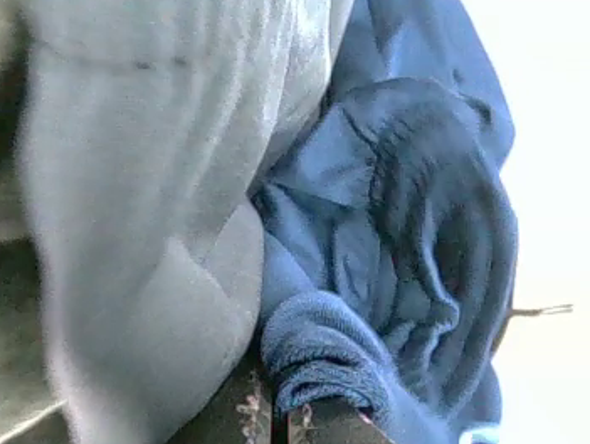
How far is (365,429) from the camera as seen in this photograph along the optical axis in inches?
3.52

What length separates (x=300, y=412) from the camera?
0.315 ft

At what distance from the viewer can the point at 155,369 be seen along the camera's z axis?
0.322ft

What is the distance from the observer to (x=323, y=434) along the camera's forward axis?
0.087 meters

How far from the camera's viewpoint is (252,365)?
118mm

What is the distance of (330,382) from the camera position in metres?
0.104

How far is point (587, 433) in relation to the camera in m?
0.385
